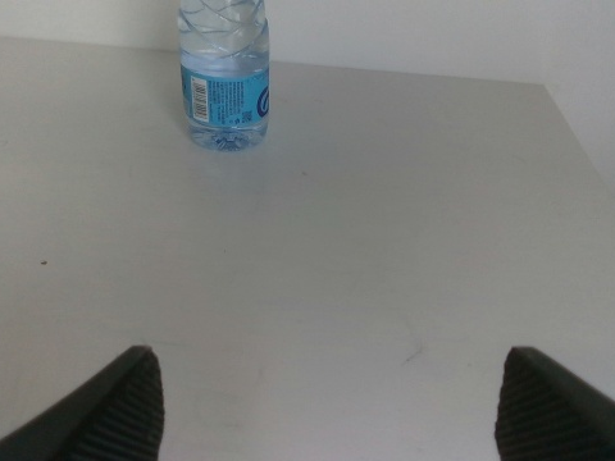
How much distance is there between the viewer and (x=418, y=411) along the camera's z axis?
0.888ft

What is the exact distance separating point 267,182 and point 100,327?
0.575 ft

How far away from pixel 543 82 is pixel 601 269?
0.32 m

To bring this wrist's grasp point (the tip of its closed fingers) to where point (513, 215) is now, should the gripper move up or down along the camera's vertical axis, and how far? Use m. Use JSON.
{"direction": "up", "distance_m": 0.043}

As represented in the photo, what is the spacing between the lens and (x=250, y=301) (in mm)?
324

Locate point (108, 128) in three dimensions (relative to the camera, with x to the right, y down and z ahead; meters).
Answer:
(-0.166, -0.085, 0.482)

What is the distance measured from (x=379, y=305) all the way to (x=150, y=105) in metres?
0.31

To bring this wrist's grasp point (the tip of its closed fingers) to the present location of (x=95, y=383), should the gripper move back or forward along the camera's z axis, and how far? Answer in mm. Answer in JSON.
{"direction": "back", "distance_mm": 22}

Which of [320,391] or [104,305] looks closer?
[320,391]

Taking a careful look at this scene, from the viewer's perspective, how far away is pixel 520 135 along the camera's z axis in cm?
52.9

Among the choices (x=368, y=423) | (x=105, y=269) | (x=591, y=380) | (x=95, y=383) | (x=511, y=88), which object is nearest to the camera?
(x=95, y=383)

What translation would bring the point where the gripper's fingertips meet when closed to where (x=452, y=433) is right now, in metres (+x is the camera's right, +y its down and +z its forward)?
(0.061, 0.059, 0.144)

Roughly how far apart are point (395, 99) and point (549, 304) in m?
0.30

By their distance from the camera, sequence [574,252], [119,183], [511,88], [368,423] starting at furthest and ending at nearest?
[511,88] > [119,183] > [574,252] > [368,423]

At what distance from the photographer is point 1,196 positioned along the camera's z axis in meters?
0.39

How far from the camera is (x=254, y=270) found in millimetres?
345

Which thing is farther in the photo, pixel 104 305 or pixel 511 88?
pixel 511 88

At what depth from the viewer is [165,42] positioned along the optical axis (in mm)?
613

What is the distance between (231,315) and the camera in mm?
313

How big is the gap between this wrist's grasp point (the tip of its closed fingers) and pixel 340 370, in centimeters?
17.3

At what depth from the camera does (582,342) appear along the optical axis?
12.48 inches

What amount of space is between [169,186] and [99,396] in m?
0.34

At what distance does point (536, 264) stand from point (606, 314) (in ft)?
0.17

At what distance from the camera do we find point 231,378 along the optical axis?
0.28 m

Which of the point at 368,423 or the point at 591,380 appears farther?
the point at 591,380

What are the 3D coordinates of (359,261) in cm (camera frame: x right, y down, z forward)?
(3.2, 2.0, 36.0)

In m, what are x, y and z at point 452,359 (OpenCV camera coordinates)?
(0.075, 0.066, 0.299)
